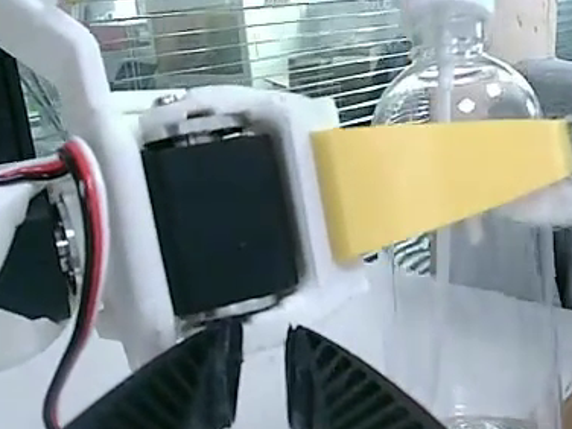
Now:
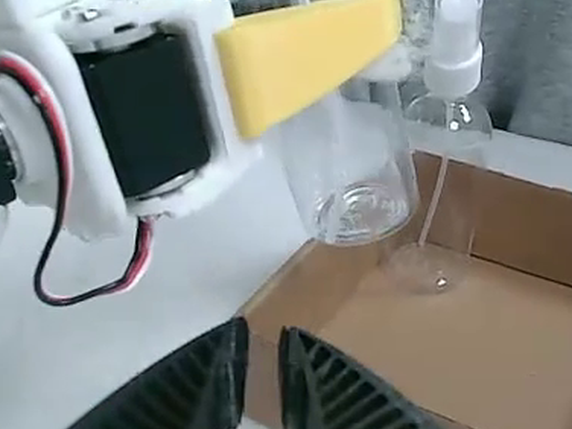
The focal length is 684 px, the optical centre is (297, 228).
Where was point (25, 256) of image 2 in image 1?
hidden
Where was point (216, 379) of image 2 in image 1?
on the gripper
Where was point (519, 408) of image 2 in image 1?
out of view
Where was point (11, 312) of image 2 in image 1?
out of view
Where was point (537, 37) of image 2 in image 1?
out of view
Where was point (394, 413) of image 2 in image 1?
on the gripper
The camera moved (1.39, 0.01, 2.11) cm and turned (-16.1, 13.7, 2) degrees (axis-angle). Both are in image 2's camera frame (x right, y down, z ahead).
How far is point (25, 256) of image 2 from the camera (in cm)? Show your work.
In image 1: hidden, so can't triangulate
Depth by eye ≈ 35.9 cm
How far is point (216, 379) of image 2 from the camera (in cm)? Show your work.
In image 1: it moves with the camera, so can't triangulate
Depth by eye ≈ 11.6 cm
